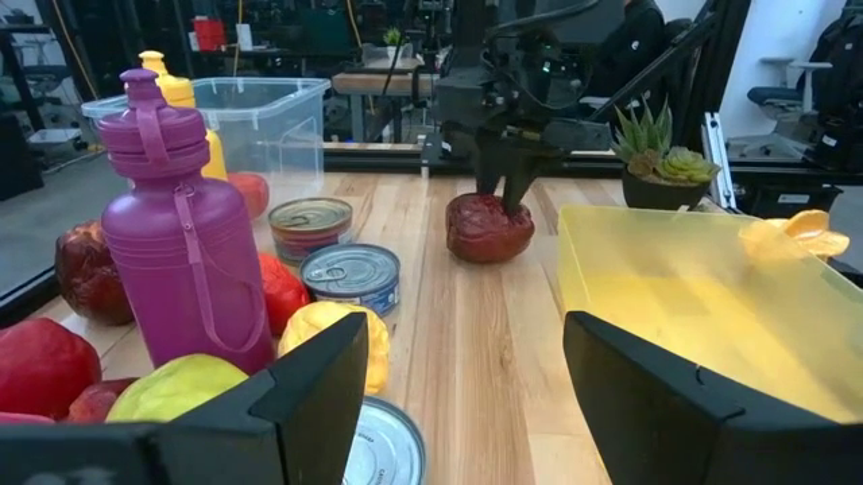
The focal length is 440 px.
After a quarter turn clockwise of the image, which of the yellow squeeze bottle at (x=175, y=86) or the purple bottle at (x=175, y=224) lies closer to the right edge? The yellow squeeze bottle.
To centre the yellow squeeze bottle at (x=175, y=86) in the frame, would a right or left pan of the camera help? Left.
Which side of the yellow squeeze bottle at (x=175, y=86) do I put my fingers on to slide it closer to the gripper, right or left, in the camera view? Left.
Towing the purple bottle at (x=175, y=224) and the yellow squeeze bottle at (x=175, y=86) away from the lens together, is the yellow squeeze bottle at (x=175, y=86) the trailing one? No.
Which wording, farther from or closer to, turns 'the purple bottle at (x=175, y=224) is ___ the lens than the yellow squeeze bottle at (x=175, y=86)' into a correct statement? Closer to.
